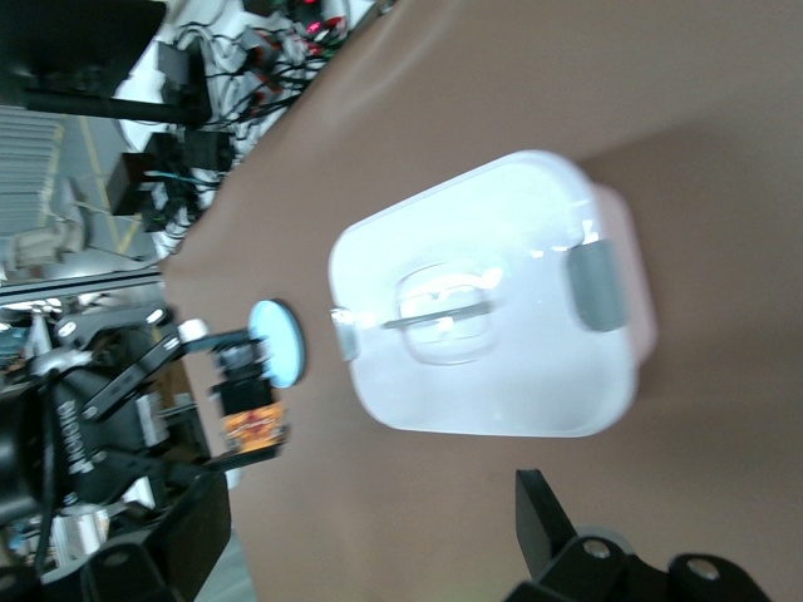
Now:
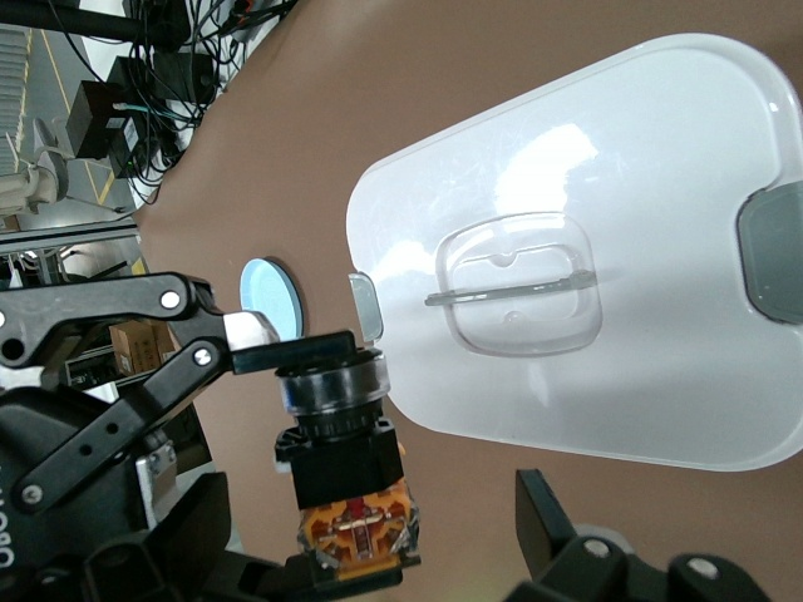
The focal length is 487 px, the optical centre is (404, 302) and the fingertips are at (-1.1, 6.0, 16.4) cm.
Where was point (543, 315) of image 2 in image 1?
[463, 333]
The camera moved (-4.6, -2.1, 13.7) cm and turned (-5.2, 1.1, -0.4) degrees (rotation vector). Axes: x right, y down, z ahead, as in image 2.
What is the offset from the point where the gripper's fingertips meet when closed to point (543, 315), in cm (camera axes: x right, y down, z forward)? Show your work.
Match in image 1: (463, 333)
Lens distortion: small
Corrected for the turn = (463, 333) rotated by (5.2, -1.1, 0.4) degrees = (453, 289)
Shift in x = 453 - 543 = -90 px
Pixels from centre = 453 - 404 = 49 px
Depth = (focal length * move right - pixels from centre * move ahead) / shift = (487 * (-4.6) - 49 * 13.7) / (-90) = (-2240.2 - 671.3) / (-90) = -2911.5 / (-90) = 32.4 cm
Right of the camera = (x - centre x) * depth / focal length = (543 - 404) * 32.4 / 487 = 9.2 cm
Down from the camera = (y - centre y) * depth / focal length = (315 - 302) * 32.4 / 487 = 0.9 cm
From the fingertips = (right, down, depth) - fingertips = (9.2, 0.9, 32.4) - (-1.1, 6.0, 16.4) = (10.3, -5.1, 16.0) cm
Between the fingers? no
